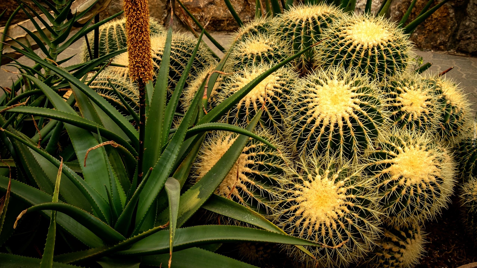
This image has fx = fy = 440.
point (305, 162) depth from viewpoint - 4.4 ft.
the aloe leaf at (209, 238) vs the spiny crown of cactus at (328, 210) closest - The aloe leaf.
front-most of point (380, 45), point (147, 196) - Point (147, 196).
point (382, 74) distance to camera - 5.1 ft.
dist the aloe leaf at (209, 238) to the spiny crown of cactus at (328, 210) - 1.2 ft.
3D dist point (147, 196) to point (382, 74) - 3.1 ft.
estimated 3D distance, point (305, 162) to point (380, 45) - 1.7 ft.
